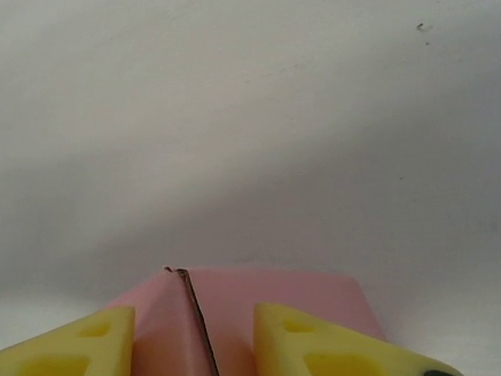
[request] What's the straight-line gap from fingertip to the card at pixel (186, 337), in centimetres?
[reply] About 0.5 centimetres from the card at pixel (186, 337).
